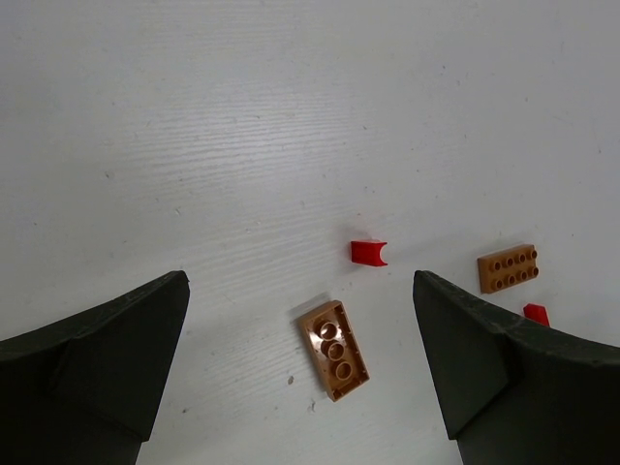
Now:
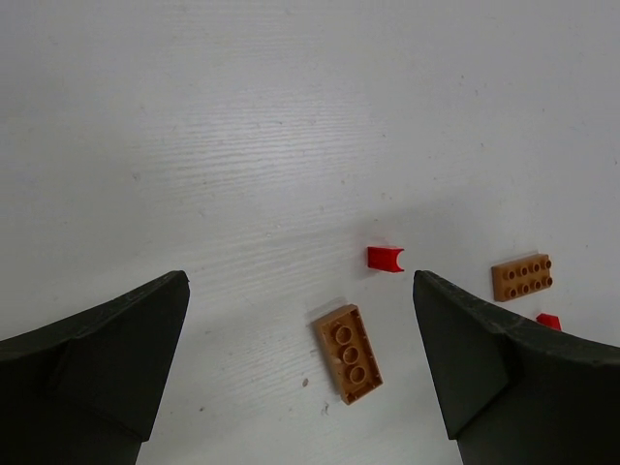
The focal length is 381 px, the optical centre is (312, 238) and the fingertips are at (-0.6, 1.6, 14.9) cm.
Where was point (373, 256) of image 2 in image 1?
[356, 250]
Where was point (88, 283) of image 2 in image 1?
[61, 285]
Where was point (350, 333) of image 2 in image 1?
[334, 329]
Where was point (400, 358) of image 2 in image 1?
[388, 354]
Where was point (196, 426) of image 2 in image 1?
[179, 428]
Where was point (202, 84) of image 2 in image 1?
[176, 78]
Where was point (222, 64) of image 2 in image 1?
[196, 57]
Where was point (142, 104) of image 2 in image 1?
[114, 100]
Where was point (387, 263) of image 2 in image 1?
[370, 257]
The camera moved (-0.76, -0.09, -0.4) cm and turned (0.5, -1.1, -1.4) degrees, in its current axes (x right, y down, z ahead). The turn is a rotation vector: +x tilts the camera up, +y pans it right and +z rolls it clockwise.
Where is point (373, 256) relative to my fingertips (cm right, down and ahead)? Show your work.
Match in image 1: (356, 250)
Lens distortion: small
Corrected for the turn = (356, 250) rotated by (-0.5, 1.1, 1.4) degrees = (363, 255)
Disparity in x = 363 - 373 = -10 px
Pixels from centre = 363 - 312 = 51 px
Depth = (focal length · move right - pixels from centre · move ahead) / disparity = (381 · (-0.76) - 51 · (-0.4)) / (-10) = (-289.56 - (-20.4)) / (-10) = -269.16 / (-10) = 26.9 cm
Right of the camera = (x - centre x) · depth / focal length = (373 - 312) · 26.9 / 381 = 4.3 cm
Down from the camera = (y - centre y) · depth / focal length = (256 - 238) · 26.9 / 381 = 1.3 cm
From the fingertips = (right, down, depth) - fingertips = (4.3, 1.3, 26.9) - (-0.6, 1.6, 14.9) = (4.9, -0.3, 12.0) cm
Would closing now pinch that exact spot? no
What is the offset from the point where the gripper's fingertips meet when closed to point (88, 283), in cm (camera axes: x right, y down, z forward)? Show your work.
Match in image 1: (61, 285)
Lens distortion: small
Corrected for the turn = (61, 285) rotated by (-0.5, 1.1, 1.4) degrees = (70, 282)
Disparity in x = 70 - 88 = -18 px
Pixels from centre = 70 - 312 = -242 px
Depth = (focal length · move right - pixels from centre · move ahead) / disparity = (381 · (-0.76) - (-242) · (-0.4)) / (-18) = (-289.56 - 96.8) / (-18) = -386.36 / (-18) = 21.5 cm
Right of the camera ≈ -12.8 cm
Down from the camera ≈ 2.6 cm
From the fingertips = (right, down, depth) - fingertips = (-12.8, 2.6, 21.5) - (-0.6, 1.6, 14.9) = (-12.2, 1.0, 6.6) cm
Would closing now pinch that exact spot? no
